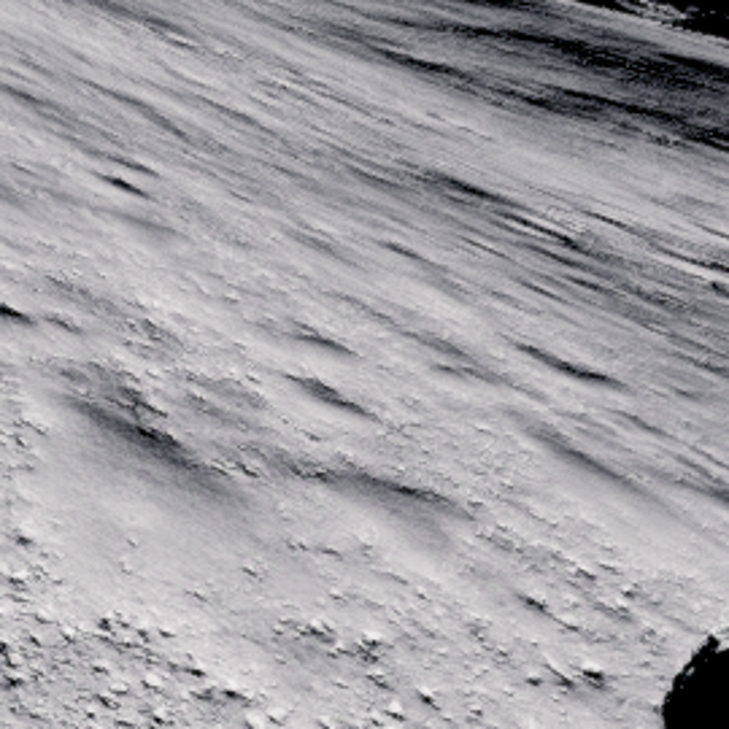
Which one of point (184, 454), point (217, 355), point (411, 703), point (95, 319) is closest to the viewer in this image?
point (411, 703)

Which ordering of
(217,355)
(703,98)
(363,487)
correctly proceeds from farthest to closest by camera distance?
(703,98), (217,355), (363,487)

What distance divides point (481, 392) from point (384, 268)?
3.11 metres

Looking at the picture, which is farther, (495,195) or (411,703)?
(495,195)

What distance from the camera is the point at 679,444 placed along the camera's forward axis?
30.0ft

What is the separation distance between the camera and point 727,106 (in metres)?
49.7

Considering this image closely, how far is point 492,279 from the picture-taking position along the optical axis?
40.9 feet

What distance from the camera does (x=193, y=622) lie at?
3.57 m

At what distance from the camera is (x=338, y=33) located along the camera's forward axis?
127 feet

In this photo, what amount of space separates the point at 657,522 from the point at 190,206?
221 inches

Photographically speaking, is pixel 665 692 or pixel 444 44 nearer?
pixel 665 692

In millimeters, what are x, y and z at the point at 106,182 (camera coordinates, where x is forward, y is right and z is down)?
(8835, -2755, -1932)

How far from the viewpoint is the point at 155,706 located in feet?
10.1

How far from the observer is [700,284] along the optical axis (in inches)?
720

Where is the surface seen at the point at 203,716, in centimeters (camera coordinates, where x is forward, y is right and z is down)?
(314, -61, 130)

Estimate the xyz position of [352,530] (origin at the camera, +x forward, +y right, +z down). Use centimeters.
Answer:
(483, -10, 92)

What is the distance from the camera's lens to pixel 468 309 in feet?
34.7

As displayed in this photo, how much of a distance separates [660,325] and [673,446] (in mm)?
5397

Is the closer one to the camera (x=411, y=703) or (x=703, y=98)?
(x=411, y=703)

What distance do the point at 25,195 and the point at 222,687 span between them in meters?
5.50

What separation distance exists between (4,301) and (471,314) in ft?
20.1

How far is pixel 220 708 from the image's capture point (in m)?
3.22

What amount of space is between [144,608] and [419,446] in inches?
122
